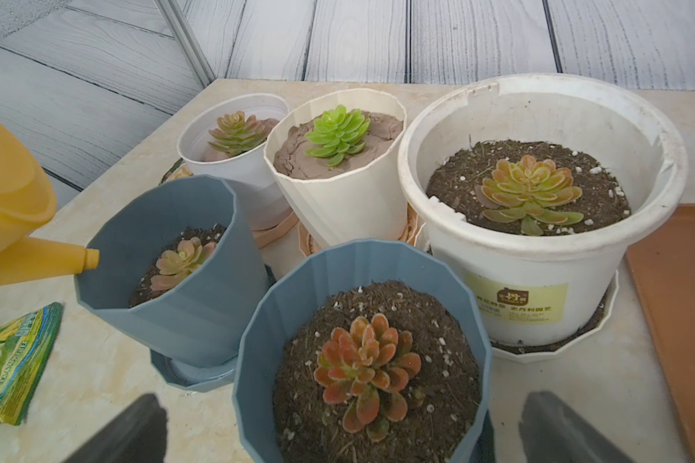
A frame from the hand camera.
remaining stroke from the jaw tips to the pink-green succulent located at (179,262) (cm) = 19.6
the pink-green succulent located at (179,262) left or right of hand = left
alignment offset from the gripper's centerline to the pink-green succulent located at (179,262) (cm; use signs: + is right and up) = (-14.7, -10.9)
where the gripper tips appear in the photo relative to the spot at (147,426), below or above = above
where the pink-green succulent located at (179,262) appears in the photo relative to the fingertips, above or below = above
